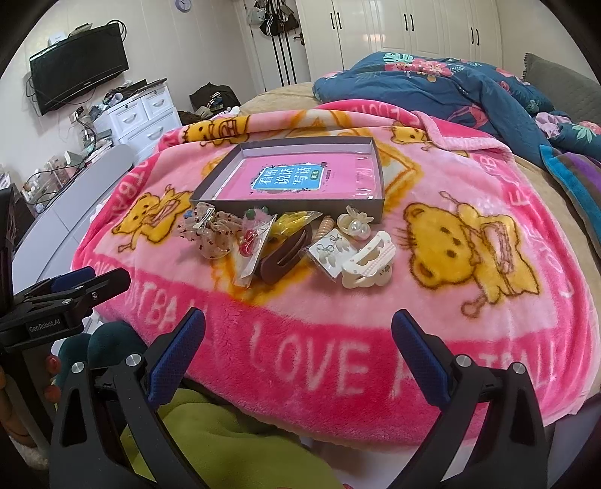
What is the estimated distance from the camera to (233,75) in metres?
2.326

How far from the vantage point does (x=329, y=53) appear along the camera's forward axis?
1903 millimetres

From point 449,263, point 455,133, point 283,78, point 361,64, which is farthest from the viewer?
point 283,78

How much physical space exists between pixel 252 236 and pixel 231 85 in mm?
3072

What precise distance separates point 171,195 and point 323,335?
449 mm

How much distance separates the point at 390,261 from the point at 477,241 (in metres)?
0.146

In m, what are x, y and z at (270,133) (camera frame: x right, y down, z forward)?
(-0.080, -0.318, 0.585)

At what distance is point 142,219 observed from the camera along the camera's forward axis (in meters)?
0.408

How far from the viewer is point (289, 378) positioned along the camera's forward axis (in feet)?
0.622

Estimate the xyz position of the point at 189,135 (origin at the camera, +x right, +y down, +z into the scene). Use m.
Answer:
(-0.322, -0.330, 0.566)

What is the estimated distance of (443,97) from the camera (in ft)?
1.529

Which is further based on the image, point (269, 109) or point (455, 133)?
point (269, 109)

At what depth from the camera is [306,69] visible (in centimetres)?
251.0

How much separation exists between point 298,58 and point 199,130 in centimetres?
294.0

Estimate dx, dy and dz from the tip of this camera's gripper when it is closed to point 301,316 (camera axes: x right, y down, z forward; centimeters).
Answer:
(0.1, 3.3, 9.7)

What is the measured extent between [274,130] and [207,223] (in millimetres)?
418

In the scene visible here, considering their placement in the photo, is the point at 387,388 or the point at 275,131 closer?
the point at 387,388

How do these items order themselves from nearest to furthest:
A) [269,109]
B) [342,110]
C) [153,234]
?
[153,234], [342,110], [269,109]

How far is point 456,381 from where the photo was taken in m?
0.054

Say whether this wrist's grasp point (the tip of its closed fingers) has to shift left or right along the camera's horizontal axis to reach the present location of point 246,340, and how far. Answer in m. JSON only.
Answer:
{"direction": "left", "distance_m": 0.054}

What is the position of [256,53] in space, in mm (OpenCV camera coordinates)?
(-625, -2839, 2457)

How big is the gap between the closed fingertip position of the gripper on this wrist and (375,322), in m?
0.109

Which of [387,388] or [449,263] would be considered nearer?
[387,388]

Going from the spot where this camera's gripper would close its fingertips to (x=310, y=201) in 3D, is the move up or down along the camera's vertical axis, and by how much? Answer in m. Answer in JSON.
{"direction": "up", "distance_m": 0.097}

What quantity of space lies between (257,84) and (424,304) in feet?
12.345

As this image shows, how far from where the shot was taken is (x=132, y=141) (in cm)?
106.5

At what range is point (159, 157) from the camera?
0.502 metres
